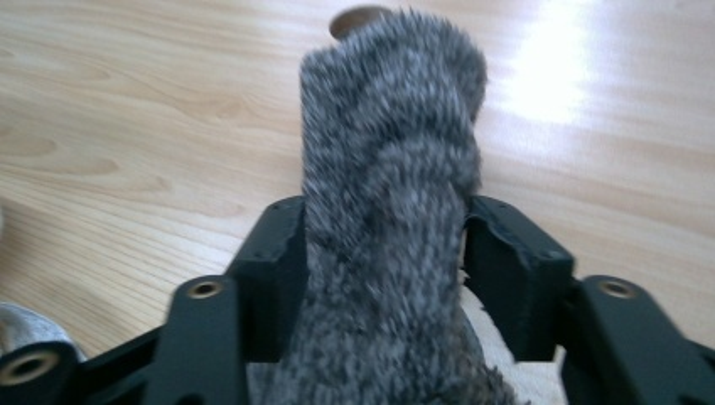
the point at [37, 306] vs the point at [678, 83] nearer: the point at [37, 306]
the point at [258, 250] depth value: 7.4 cm
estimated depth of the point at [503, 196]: 16.8 cm
